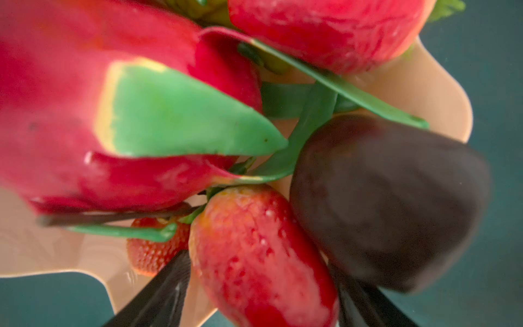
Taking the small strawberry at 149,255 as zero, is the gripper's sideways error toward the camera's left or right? right
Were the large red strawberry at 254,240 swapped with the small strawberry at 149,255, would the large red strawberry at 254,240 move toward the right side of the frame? no
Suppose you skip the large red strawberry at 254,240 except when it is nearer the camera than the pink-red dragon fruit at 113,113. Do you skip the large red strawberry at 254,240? yes
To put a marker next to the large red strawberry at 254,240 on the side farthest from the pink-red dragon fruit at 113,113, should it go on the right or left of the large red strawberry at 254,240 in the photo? right
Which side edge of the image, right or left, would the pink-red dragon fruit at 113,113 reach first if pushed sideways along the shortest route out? left
